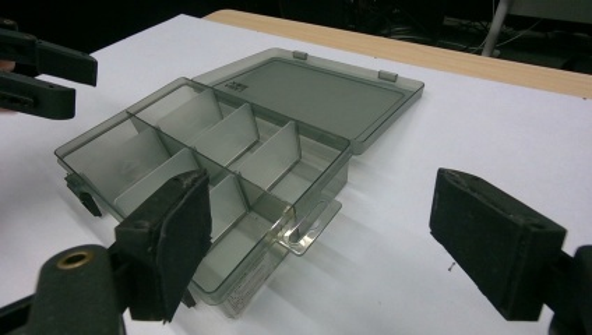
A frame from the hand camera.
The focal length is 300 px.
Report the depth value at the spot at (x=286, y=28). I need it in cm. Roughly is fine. 51 cm
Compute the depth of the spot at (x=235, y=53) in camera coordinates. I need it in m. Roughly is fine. 0.42 m
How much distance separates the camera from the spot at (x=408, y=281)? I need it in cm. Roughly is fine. 18 cm
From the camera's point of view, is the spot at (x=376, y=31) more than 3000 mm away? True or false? false
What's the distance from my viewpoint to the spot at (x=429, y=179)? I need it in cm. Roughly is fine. 23 cm
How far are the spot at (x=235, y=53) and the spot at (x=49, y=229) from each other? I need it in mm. 297 mm
